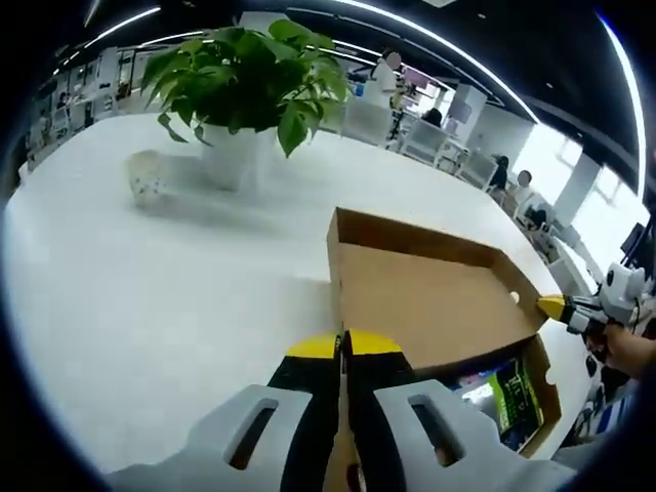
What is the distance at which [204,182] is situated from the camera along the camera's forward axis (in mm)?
355

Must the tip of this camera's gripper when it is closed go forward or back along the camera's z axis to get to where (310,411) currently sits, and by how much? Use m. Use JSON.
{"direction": "back", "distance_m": 0.073}

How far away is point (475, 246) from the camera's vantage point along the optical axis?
0.273 m

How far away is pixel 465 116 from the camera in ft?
9.255

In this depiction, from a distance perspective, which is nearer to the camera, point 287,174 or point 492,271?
point 492,271

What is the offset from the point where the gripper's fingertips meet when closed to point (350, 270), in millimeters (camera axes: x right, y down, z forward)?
(14, -20, 77)

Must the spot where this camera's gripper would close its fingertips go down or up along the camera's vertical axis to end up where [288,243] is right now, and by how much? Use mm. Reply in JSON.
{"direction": "up", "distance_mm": 41}

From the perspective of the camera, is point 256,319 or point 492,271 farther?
point 492,271

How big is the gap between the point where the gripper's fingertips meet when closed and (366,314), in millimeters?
49

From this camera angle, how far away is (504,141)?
13.706 feet

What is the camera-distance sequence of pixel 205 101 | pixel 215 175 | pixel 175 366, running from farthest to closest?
pixel 215 175, pixel 205 101, pixel 175 366

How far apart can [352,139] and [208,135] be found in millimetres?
676

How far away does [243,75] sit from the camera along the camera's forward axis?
20.6 cm

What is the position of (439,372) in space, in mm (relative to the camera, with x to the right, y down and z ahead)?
(87, 116, 145)

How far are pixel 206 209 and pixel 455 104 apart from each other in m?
3.869

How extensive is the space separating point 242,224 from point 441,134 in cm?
272.7

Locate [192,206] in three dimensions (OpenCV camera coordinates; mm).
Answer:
(-242, -51, 300)

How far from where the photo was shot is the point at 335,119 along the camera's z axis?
15.04 inches

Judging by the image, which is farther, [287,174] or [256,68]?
[287,174]

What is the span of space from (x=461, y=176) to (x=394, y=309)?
3155mm

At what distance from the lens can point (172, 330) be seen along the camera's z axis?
0.534 feet

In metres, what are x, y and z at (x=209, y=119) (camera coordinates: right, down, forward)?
(-0.183, -0.168, 0.237)

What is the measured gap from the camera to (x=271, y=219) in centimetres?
33.6

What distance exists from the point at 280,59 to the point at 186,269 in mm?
258

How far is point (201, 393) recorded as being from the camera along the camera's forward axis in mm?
131

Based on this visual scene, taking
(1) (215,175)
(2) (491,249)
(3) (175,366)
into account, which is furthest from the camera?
(1) (215,175)

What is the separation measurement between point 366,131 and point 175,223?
195.5cm
